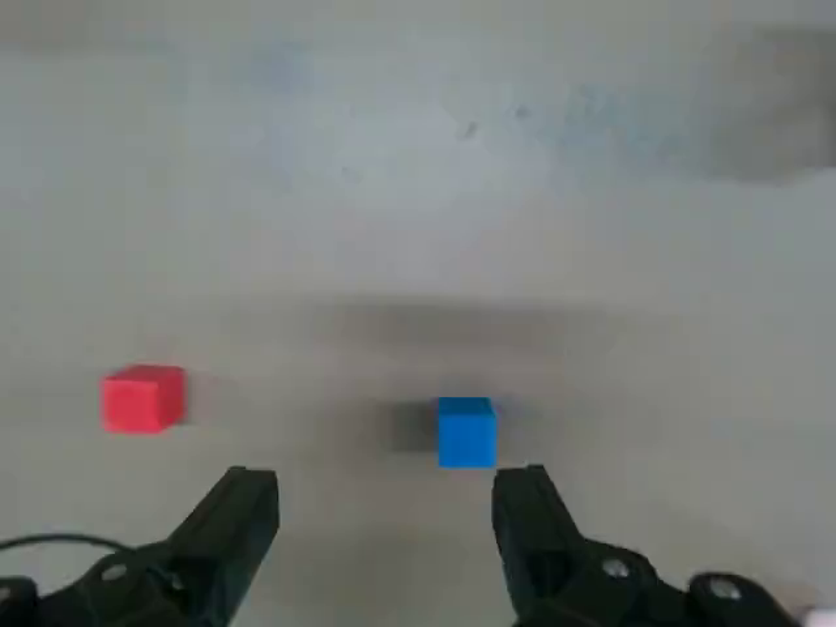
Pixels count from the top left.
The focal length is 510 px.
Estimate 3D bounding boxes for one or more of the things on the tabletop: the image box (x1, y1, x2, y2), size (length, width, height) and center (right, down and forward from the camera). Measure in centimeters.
blue cube: [438, 397, 496, 468], [3.4, 3.4, 4.2], [3.0, 7.2, 32.5] cm
red cube: [101, 364, 185, 434], [3.8, 3.7, 3.6], [-17.5, 5.3, 32.7] cm

